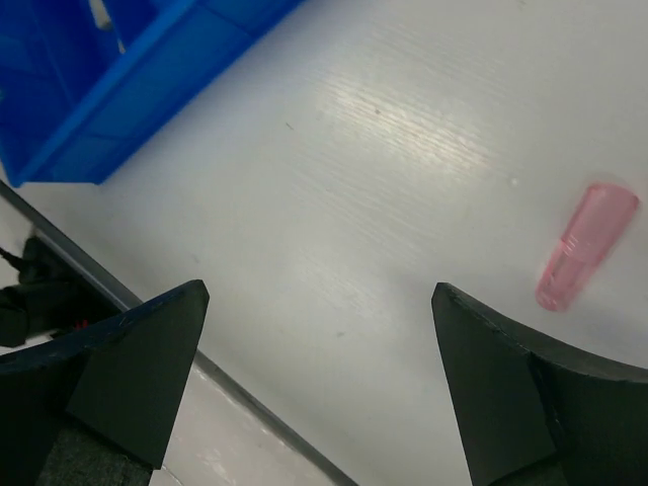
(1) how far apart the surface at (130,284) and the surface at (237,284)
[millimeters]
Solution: Approximately 149 mm
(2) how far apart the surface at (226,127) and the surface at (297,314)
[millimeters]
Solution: Approximately 180 mm
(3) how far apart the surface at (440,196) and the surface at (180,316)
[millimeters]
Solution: Approximately 209 mm
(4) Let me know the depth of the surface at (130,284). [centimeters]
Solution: Approximately 43.4 cm
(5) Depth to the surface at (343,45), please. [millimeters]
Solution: Approximately 304 mm
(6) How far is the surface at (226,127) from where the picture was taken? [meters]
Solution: Approximately 0.359 m
